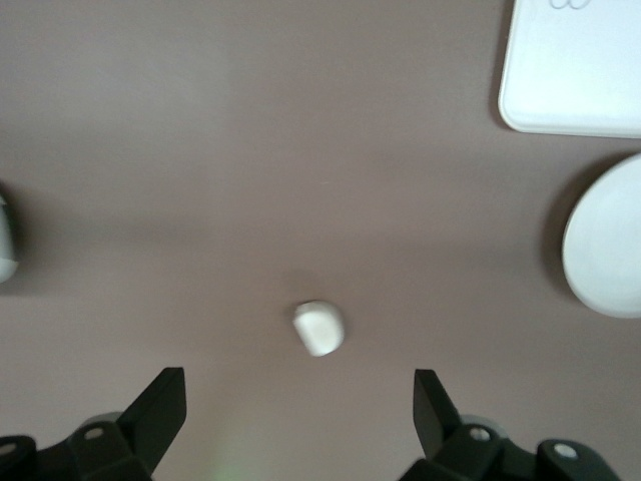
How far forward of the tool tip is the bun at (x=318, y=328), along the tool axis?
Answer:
12.0 in
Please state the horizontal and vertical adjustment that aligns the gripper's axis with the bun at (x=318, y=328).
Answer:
0.2 in right, then 2.6 in down
